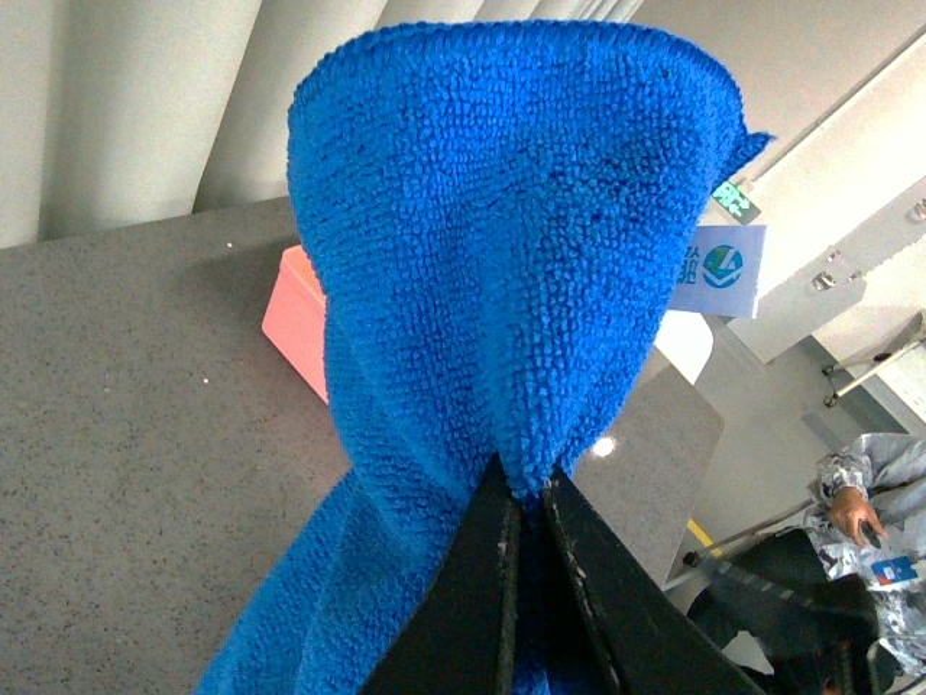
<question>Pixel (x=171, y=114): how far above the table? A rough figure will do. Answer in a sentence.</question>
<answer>Its height is 13cm.</answer>
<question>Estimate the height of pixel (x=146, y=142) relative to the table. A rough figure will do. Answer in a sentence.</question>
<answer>Its height is 9cm.</answer>
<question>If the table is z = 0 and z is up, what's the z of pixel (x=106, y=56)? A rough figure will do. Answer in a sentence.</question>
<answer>It's 17cm up.</answer>
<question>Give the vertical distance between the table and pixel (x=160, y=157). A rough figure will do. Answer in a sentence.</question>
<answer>Its height is 8cm.</answer>
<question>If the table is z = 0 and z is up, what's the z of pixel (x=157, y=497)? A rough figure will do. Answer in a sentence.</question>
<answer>It's 0cm up.</answer>
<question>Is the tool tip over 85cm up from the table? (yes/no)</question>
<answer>No</answer>
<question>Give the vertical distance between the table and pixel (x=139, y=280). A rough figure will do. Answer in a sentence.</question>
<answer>Its height is 0cm.</answer>
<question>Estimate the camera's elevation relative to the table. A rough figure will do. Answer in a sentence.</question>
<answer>It's 44cm up.</answer>
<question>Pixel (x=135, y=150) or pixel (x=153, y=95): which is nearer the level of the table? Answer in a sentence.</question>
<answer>It's pixel (x=135, y=150).</answer>
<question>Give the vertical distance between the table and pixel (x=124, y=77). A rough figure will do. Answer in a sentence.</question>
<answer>It's 15cm up.</answer>
